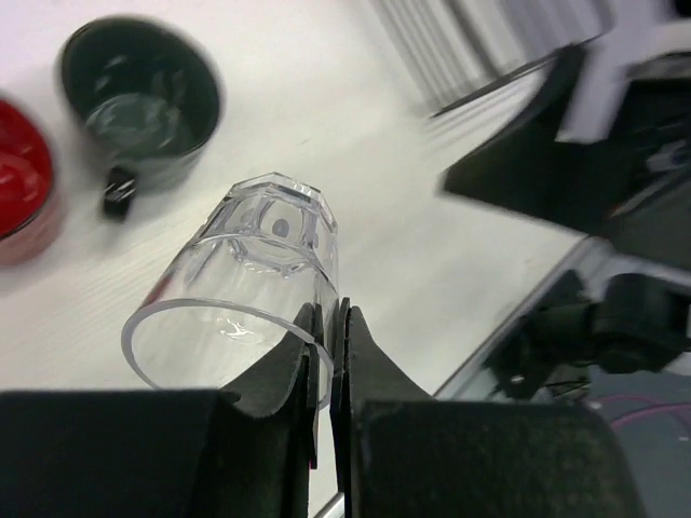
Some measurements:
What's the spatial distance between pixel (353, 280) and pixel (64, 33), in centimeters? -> 29.6 cm or so.
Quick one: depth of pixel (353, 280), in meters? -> I'd say 0.394 m.
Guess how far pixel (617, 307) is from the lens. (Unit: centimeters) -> That's 38.6 cm.
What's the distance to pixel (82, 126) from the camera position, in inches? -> 9.2 in from the camera.
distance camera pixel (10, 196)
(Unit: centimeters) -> It's about 27.4 cm away.
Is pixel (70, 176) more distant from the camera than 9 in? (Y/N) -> Y
